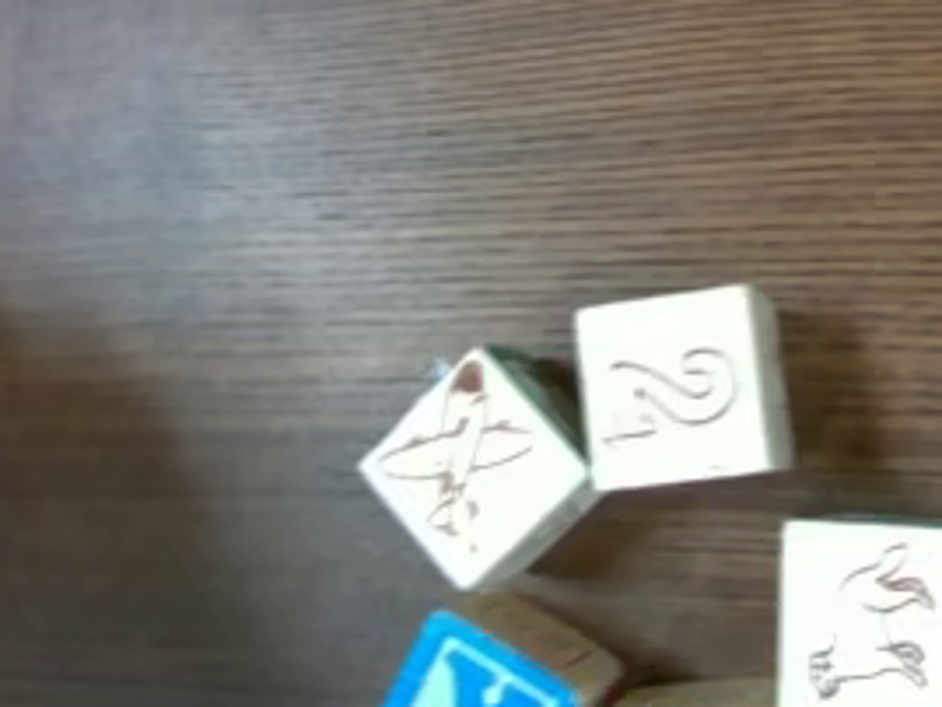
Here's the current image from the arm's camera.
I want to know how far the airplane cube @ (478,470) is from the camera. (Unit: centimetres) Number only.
18.8
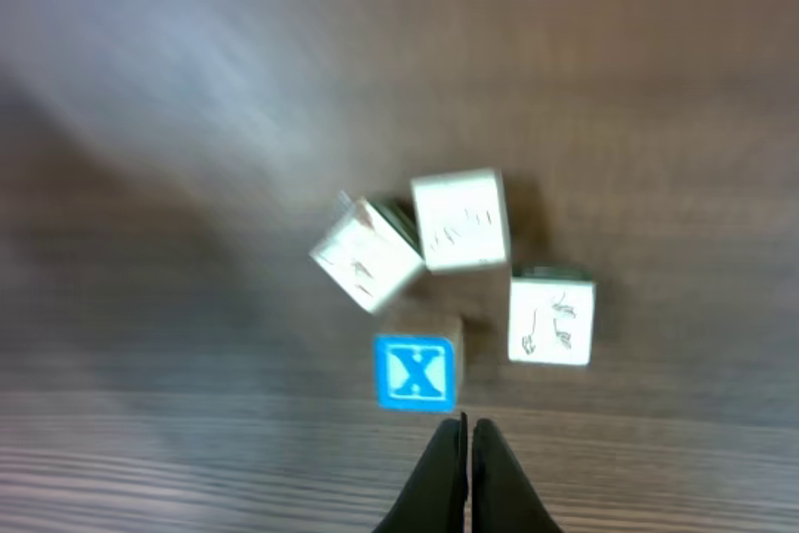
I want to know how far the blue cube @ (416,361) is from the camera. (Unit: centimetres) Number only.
17.5
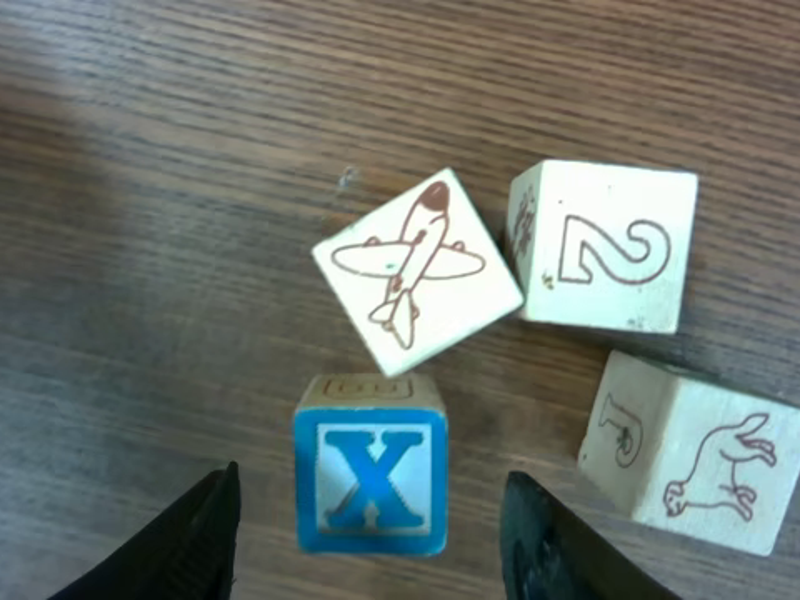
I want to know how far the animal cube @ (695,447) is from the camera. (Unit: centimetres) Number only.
10.2
